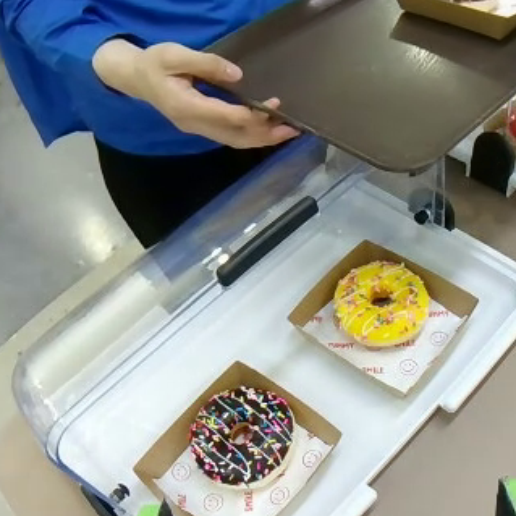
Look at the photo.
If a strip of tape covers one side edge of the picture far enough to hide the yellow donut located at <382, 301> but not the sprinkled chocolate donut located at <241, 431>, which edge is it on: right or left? right
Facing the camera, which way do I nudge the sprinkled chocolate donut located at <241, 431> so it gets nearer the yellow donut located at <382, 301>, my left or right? left
